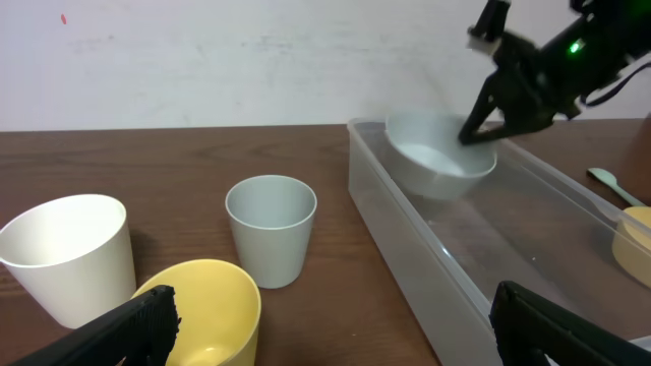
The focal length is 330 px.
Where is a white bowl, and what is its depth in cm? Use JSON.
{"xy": [444, 158], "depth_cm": 41.7}
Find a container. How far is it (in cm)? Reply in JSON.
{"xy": [527, 233], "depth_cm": 36.3}
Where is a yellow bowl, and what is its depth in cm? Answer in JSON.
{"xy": [632, 242], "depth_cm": 26.4}
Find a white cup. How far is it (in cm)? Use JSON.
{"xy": [84, 255], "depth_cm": 21.7}
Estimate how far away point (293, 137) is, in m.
0.57
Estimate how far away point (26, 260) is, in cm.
24.1
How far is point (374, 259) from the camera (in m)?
0.35
